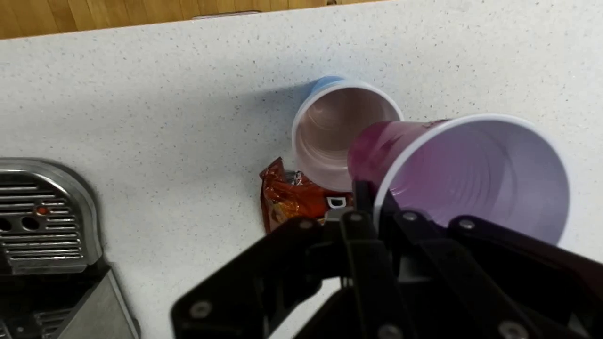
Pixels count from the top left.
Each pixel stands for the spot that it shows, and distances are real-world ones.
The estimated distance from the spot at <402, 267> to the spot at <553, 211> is 3.8 in.
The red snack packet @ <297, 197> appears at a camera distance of 14.9 in.
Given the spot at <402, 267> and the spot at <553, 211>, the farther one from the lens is the spot at <553, 211>.
